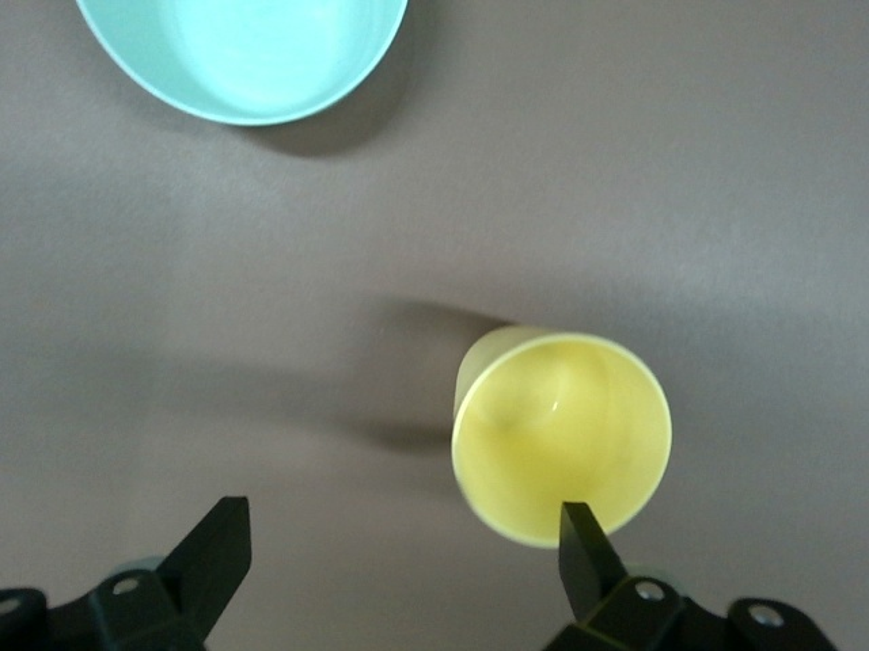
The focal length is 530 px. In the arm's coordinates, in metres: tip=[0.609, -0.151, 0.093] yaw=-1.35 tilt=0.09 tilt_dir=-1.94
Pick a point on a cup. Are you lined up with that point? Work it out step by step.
Cup: at (562, 414)
Spot straight below the gripper: (404, 431)
Error right in the image ≈ 0.075 m
Error up in the image ≈ 0.010 m
Image right, in the arm's axes = (cos(yaw), sin(yaw)) = (cos(-1.35), sin(-1.35)) = (0.219, -0.976)
Image up, in the arm's axes = (-sin(yaw), cos(yaw)) = (0.976, 0.219)
Move = error right × image right + error up × image up = 0.075 × (0.219, -0.976) + 0.010 × (0.976, 0.219) = (0.026, -0.071) m
Target = tip + move = (0.609, -0.151) + (0.026, -0.071) = (0.635, -0.222) m
Distance to move = √(0.026² + (-0.071)²) = 0.076 m
Lined up (within 0.02 m)? 0.076 ≥ 0.02, so no
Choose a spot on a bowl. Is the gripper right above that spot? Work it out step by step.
Bowl: at (231, 61)
Spot straight below the gripper: (404, 431)
Error right in the image ≈ -0.069 m
Error up in the image ≈ 0.170 m
Image right, in the arm's axes = (cos(yaw), sin(yaw)) = (cos(-1.35), sin(-1.35)) = (0.219, -0.976)
Image up, in the arm's axes = (-sin(yaw), cos(yaw)) = (0.976, 0.219)
Move = error right × image right + error up × image up = -0.069 × (0.219, -0.976) + 0.170 × (0.976, 0.219) = (0.151, 0.105) m
Target = tip + move = (0.609, -0.151) + (0.151, 0.105) = (0.760, -0.046) m
Distance to move = √(0.151² + 0.105²) = 0.184 m
Lined up (within 0.02 m)? 0.184 ≥ 0.02, so no
